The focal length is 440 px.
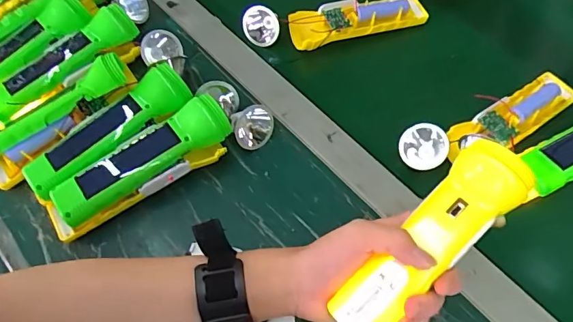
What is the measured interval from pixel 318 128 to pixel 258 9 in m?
0.152

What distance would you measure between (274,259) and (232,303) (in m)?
0.043

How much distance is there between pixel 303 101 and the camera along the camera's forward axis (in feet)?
1.510

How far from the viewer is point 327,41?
488mm

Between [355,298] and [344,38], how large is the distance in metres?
0.307

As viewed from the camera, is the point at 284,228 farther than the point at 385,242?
Yes

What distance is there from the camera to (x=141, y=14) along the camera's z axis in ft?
1.657

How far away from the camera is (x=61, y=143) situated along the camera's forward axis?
40.4 centimetres

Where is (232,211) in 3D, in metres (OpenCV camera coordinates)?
(-0.049, 0.046, 0.398)

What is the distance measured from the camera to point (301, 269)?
1.015 ft

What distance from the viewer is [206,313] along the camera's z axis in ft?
1.030

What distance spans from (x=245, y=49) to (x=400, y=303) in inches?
13.01

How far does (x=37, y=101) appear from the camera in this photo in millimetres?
422

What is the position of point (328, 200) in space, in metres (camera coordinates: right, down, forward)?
(0.039, 0.036, 0.406)

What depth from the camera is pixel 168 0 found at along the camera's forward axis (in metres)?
0.532

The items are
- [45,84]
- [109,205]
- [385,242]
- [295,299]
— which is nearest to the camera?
[385,242]

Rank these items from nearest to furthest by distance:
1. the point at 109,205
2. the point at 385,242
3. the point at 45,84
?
the point at 385,242 → the point at 109,205 → the point at 45,84

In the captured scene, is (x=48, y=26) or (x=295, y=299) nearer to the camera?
(x=295, y=299)

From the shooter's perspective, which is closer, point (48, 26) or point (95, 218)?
point (95, 218)

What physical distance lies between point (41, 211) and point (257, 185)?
201 mm

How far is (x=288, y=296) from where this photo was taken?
31.7 centimetres

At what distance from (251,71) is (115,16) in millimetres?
149

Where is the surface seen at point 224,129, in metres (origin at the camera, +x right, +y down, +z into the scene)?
(-0.057, -0.029, 0.405)
